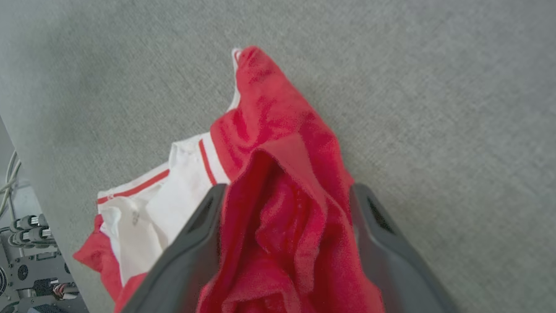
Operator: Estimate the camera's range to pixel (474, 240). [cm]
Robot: 12.7
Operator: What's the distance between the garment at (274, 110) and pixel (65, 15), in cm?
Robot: 24.5
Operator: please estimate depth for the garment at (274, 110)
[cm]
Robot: 13.5
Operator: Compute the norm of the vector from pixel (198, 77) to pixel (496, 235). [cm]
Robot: 18.5
